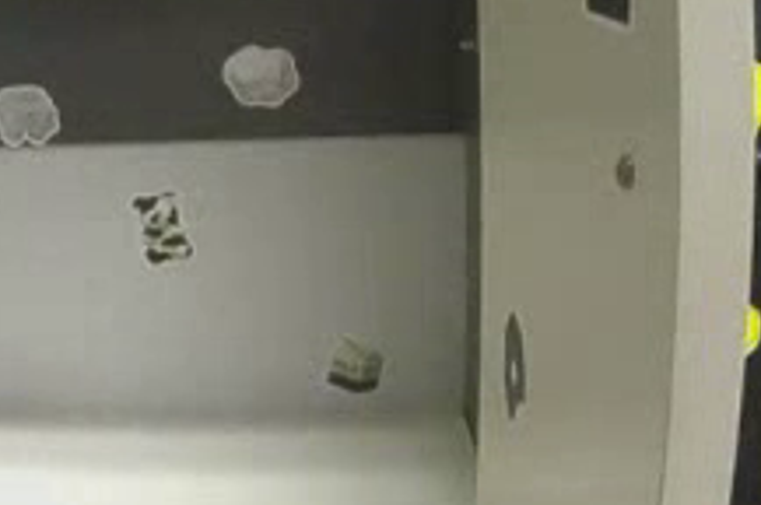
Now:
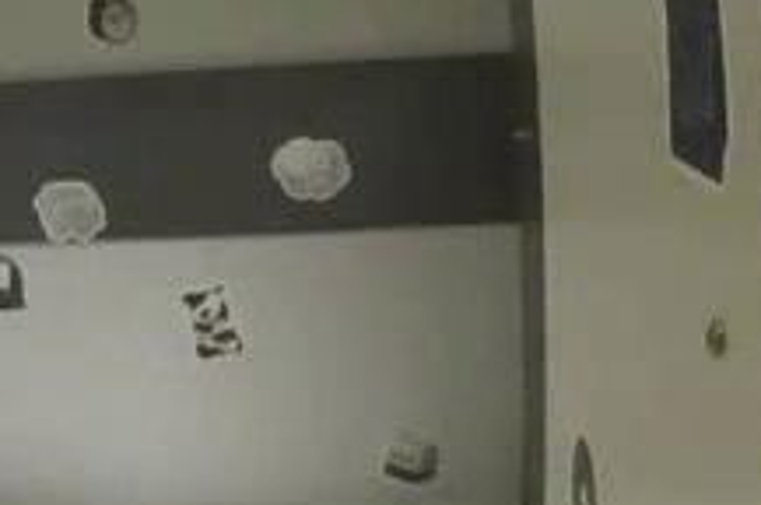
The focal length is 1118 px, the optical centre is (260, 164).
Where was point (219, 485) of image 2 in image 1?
[163, 390]
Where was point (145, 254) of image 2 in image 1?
[97, 159]
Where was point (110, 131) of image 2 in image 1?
[65, 38]
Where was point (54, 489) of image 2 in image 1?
[2, 394]
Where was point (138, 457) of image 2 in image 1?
[85, 363]
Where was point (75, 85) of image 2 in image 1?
out of view
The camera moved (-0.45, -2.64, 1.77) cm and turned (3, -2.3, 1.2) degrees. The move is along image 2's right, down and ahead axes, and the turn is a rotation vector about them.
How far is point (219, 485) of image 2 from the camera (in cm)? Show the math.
Match in image 1: (163, 390)
Lens distortion: too large to triangulate
Depth ≈ 70.6 cm
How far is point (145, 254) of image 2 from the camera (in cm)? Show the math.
Match in image 1: (97, 159)
Lens distortion: too large to triangulate
Depth ≈ 70.0 cm
